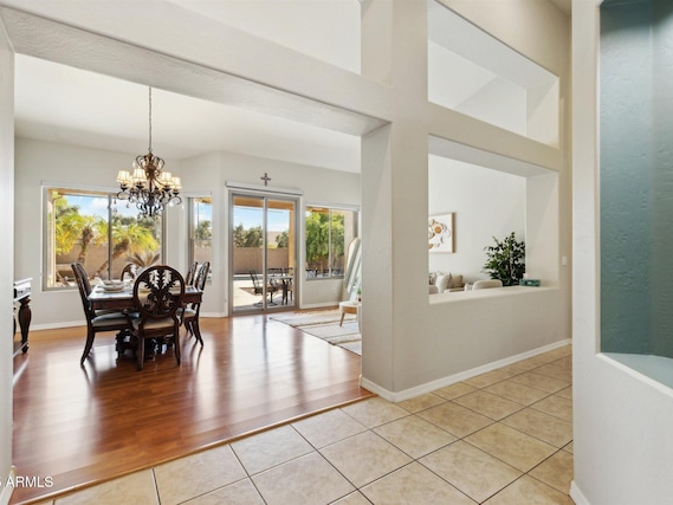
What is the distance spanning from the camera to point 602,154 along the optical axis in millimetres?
1522

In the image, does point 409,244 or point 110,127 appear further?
point 110,127

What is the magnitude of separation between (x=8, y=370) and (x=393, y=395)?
2.40 metres

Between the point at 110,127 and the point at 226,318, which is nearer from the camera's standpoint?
the point at 110,127

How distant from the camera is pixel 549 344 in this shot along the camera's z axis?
3.98m

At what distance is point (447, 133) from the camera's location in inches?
117

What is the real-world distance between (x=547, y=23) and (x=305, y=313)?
5.77m

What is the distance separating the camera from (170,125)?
5081 mm

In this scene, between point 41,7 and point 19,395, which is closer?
point 41,7

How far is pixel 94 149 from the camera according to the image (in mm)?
5832

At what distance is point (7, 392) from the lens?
67.5 inches

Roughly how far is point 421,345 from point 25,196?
6.35 meters

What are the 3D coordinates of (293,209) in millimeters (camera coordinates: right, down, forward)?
(-916, -923, 7224)

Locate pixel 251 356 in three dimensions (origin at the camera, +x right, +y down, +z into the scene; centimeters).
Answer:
(-100, 122, 393)

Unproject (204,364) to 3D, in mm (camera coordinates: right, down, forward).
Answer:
(-1428, 1215, 3630)

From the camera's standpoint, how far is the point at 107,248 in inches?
238

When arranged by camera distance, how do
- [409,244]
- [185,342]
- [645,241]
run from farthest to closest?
[185,342], [409,244], [645,241]

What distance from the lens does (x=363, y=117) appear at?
259 centimetres

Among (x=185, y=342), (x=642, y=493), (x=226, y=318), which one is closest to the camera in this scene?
(x=642, y=493)

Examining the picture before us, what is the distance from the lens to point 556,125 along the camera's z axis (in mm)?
4042

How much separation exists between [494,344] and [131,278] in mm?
5404

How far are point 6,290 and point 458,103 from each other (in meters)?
6.41

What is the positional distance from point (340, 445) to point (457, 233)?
4.86 meters
